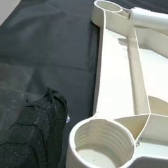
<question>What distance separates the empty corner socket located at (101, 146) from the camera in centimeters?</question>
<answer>21.5 centimetres</answer>
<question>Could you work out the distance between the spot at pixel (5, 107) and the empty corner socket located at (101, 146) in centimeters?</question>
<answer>10.8 centimetres</answer>
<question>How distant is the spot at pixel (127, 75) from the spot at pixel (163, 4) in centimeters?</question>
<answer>42.9 centimetres</answer>
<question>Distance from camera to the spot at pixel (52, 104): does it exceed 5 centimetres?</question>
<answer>Yes</answer>
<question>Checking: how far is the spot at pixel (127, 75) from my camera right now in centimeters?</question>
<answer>34.1 centimetres</answer>
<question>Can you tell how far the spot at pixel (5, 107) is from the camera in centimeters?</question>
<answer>26.6 centimetres</answer>
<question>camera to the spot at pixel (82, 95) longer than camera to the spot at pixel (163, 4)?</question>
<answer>No</answer>
